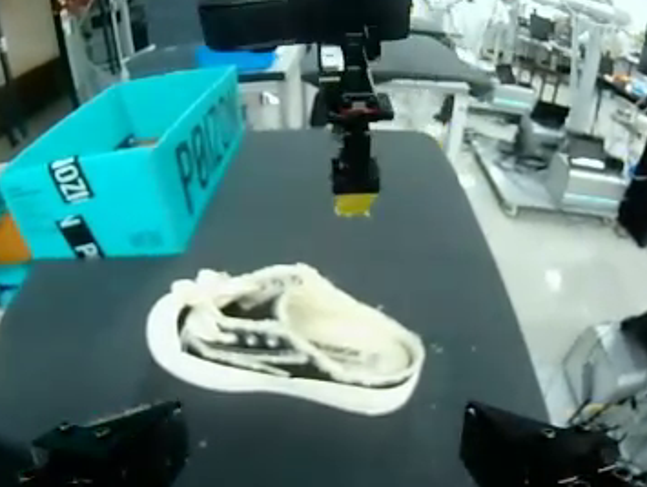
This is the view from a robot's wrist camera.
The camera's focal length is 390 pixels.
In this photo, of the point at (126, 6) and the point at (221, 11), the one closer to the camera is the point at (221, 11).
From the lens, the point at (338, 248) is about 489 mm away.
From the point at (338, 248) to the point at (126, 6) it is 3657 mm.
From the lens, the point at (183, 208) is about 486 mm away.
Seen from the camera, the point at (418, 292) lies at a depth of 429 mm.
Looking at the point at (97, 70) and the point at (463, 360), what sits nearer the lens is the point at (463, 360).
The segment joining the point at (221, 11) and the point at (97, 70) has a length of 3649 mm.
